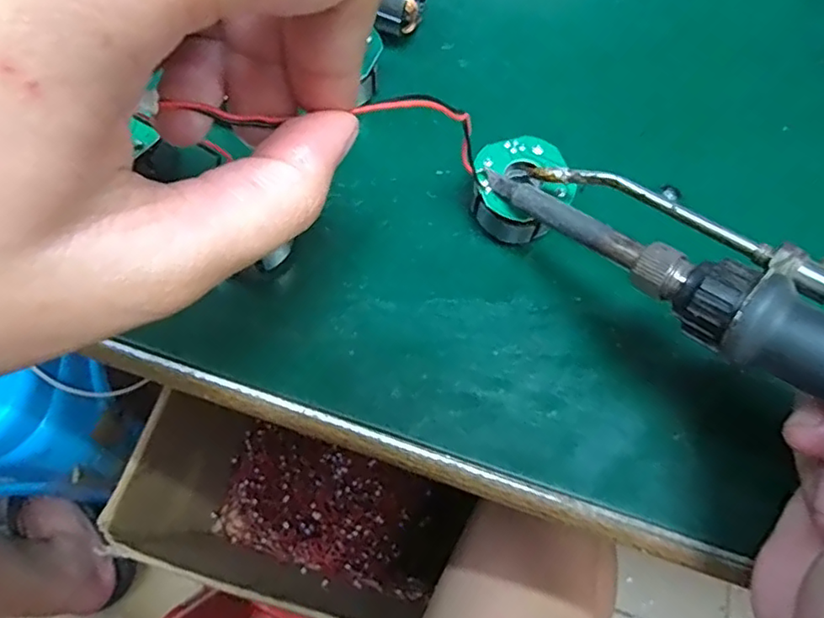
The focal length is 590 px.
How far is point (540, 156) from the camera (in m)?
0.182
